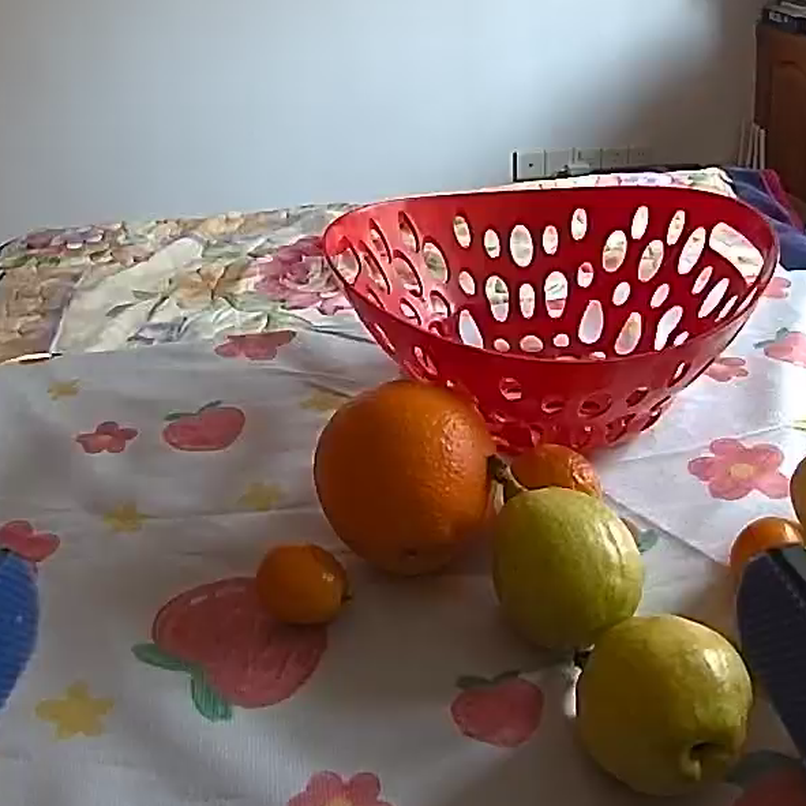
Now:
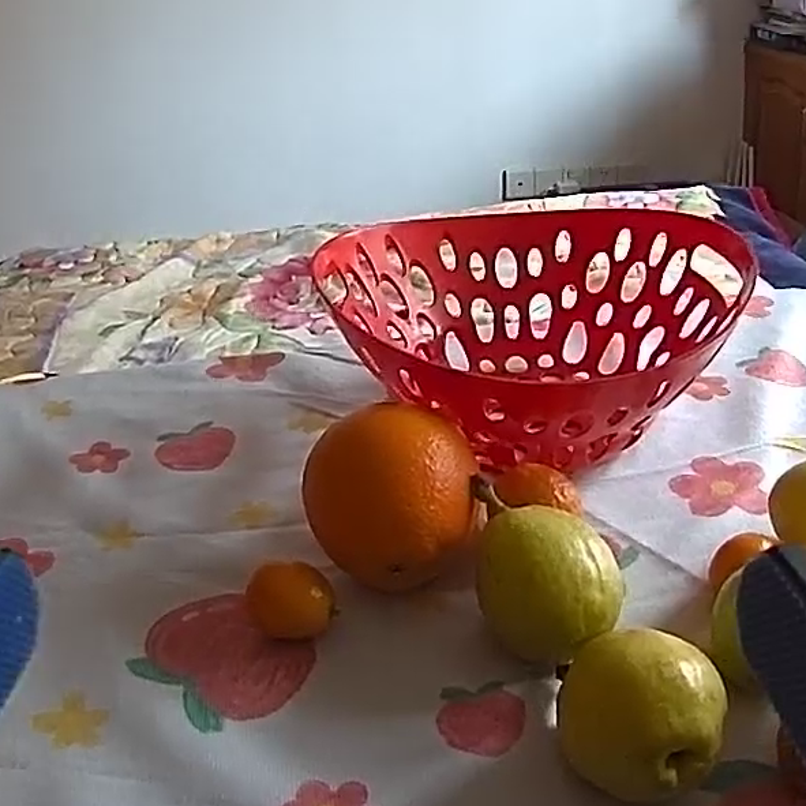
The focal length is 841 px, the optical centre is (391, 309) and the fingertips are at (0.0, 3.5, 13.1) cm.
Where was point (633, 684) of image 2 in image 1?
[656, 673]
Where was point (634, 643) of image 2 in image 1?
[656, 630]
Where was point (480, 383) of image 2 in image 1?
[496, 362]
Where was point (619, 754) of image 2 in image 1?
[641, 745]
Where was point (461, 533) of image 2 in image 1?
[477, 516]
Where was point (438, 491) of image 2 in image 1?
[454, 472]
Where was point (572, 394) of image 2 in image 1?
[589, 374]
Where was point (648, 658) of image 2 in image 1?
[671, 645]
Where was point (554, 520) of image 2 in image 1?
[573, 502]
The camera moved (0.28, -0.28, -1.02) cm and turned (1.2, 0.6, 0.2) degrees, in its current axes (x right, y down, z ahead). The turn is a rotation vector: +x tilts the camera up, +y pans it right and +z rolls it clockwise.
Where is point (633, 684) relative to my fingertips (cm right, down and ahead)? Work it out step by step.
In image 1: (656, 673)
Lens distortion: too large to triangulate
Estimated depth ~ 23.9 cm
Right of the camera ~ 7.7 cm
Down from the camera ~ 11.9 cm
From the fingertips = (right, down, depth) - fingertips = (7.7, 11.9, 23.9) - (0.0, 3.5, 13.1) = (7.7, 8.4, 10.8) cm
Between the fingers? no
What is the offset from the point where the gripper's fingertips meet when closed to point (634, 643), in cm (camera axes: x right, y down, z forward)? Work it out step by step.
In image 1: (656, 630)
Lens distortion: too large to triangulate
Estimated depth ~ 25.4 cm
Right of the camera ~ 8.0 cm
Down from the camera ~ 11.0 cm
From the fingertips = (right, down, depth) - fingertips = (8.0, 11.0, 25.4) - (0.0, 3.5, 13.1) = (8.0, 7.5, 12.3) cm
Between the fingers? no
